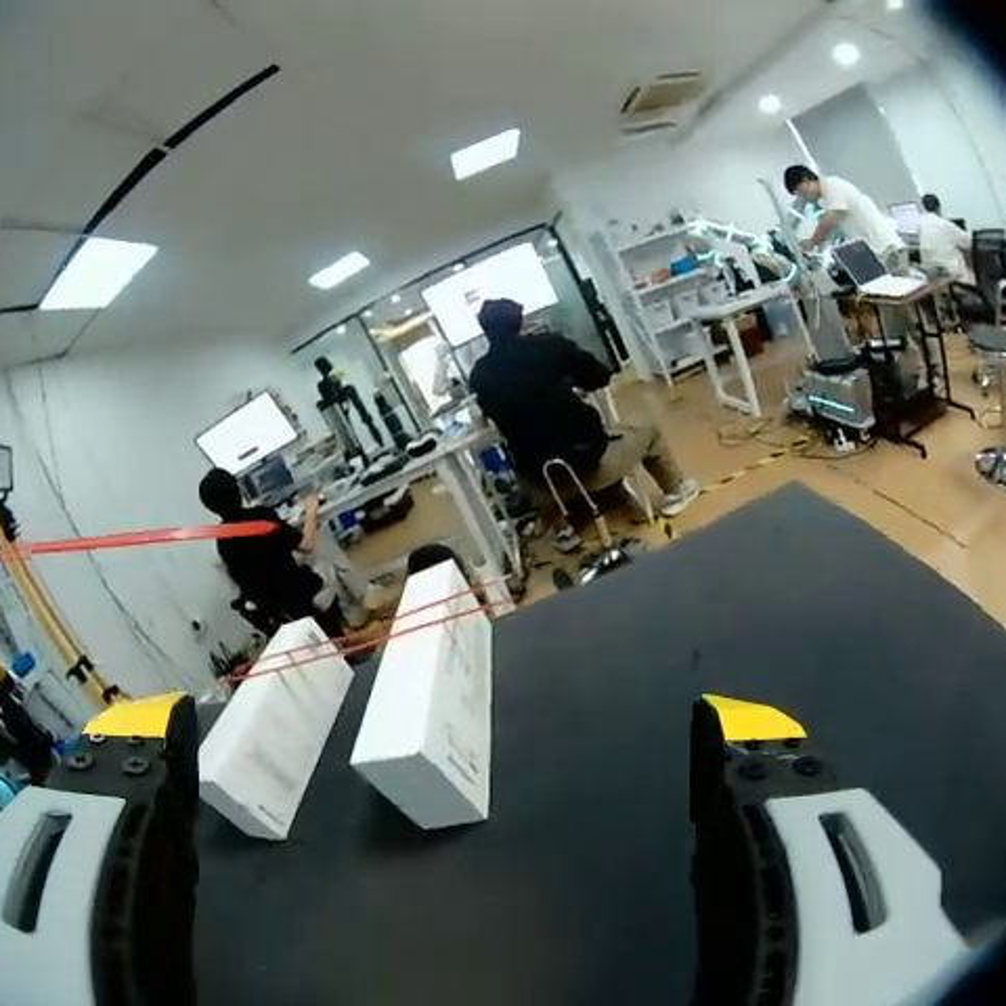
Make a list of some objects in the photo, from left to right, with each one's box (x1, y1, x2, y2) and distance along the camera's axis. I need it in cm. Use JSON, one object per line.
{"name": "computer monitor", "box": [195, 392, 300, 476], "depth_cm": 242.3}
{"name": "white box", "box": [199, 618, 352, 840], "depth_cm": 37.5}
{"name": "ceiling light panel", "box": [308, 252, 371, 289], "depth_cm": 419.0}
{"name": "white box", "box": [350, 560, 493, 830], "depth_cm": 27.8}
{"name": "ceiling light panel", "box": [451, 128, 520, 180], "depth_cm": 277.4}
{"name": "white shelving unit", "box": [591, 226, 727, 384], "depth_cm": 372.8}

